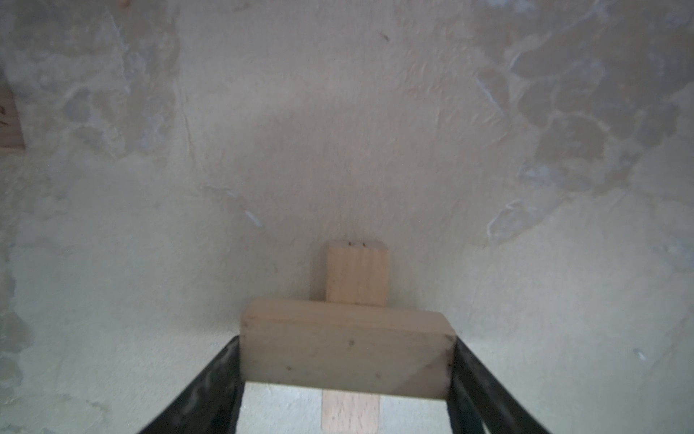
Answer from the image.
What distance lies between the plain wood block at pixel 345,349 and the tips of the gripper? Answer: approx. 14 millimetres
